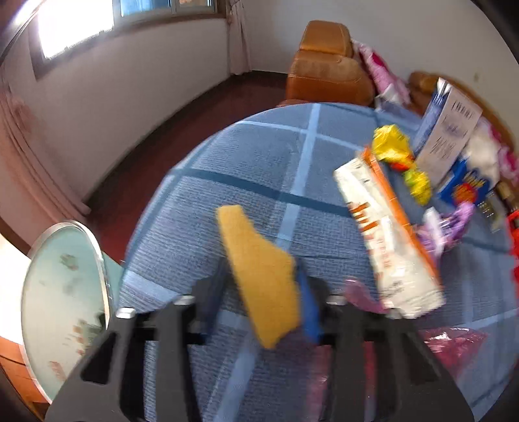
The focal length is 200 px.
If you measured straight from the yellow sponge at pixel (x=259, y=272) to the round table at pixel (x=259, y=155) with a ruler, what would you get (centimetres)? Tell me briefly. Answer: Approximately 12.6 cm.
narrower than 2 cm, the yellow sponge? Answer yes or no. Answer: No
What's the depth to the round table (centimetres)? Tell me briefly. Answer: Looks like 19.3 cm.
